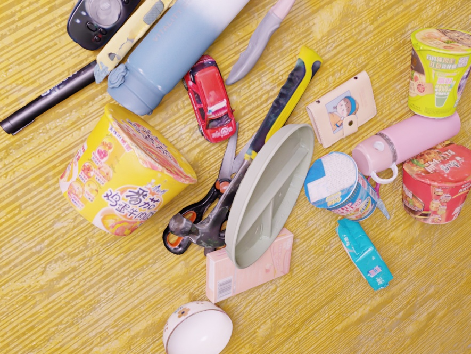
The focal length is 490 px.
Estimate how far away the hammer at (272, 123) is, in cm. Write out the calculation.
Edges: (322, 61), (175, 254)
Physical span across the line of sight ≈ 35.1 cm
Span in pixels = √((322 - 175)² + (254 - 61)²) = 243 px
Distance = focal length · physical span / span in pixels = 490 · 35.1 / 243 = 70.8 cm
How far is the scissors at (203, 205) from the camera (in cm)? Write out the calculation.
Edges: (254, 134), (176, 254)
Physical span across the line of sight ≈ 21.5 cm
Span in pixels = √((254 - 176)² + (254 - 134)²) = 143 px
Distance = focal length · physical span / span in pixels = 490 · 21.5 / 143 = 73.7 cm
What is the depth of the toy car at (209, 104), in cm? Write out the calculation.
Edges: (199, 58), (226, 139)
Physical span across the line of sight ≈ 11.4 cm
Span in pixels = √((226 - 199)² + (139 - 58)²) = 85 px
Distance = focal length · physical span / span in pixels = 490 · 11.4 / 85 = 65.7 cm
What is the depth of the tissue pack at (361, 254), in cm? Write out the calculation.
Edges: (340, 219), (385, 287)
Physical span across the line of sight ≈ 15.0 cm
Span in pixels = √((385 - 340)² + (287 - 219)²) = 82 px
Distance = focal length · physical span / span in pixels = 490 · 15.0 / 82 = 89.6 cm
